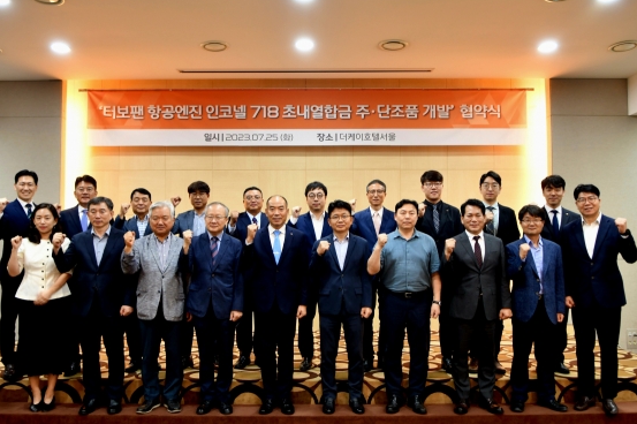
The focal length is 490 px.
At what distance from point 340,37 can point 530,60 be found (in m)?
2.28

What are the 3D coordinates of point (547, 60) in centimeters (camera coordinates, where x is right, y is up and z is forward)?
(259, 171, 568)

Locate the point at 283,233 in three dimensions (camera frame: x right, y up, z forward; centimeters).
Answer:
(-25, -16, 358)

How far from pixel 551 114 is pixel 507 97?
575mm

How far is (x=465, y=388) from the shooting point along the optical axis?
3.56 m

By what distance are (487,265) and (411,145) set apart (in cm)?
312

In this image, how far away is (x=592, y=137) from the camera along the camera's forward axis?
6221mm

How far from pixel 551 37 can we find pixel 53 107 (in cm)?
578

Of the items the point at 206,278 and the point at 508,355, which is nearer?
the point at 206,278

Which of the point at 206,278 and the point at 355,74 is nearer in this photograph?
the point at 206,278

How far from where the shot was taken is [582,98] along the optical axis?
6.28m

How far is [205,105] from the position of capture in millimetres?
6241

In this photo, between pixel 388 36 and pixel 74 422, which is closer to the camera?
pixel 74 422

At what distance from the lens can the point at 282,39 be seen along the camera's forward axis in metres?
5.07

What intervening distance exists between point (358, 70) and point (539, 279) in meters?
3.45

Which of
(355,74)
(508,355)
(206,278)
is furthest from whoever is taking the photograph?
(355,74)

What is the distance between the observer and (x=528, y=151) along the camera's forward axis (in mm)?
6481

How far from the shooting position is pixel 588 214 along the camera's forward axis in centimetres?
370

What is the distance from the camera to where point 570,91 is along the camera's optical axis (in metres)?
6.29

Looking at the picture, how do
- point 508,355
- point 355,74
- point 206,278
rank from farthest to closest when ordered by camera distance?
point 355,74 → point 508,355 → point 206,278

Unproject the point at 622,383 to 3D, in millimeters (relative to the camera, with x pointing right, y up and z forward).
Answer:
(2452, -1381, 3986)

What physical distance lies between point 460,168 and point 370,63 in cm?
184

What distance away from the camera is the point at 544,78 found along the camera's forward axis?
638cm
